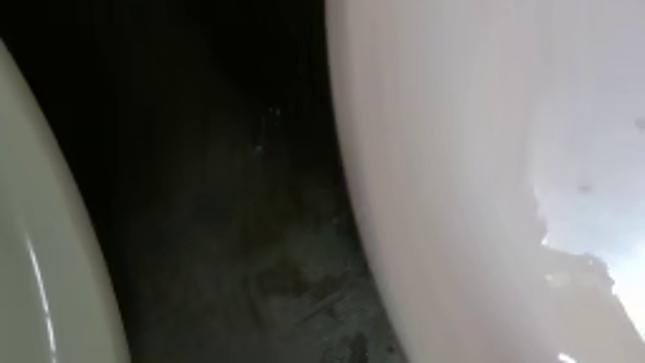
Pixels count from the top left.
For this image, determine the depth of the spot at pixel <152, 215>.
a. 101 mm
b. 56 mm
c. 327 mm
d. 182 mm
a.
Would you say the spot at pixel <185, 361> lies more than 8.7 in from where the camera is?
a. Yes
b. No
b.
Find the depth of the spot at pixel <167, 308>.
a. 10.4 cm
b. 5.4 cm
a.
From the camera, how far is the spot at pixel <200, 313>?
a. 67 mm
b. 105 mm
b.
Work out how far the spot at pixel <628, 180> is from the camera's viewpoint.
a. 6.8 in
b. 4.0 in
b.
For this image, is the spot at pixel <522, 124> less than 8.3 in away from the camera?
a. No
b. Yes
b.
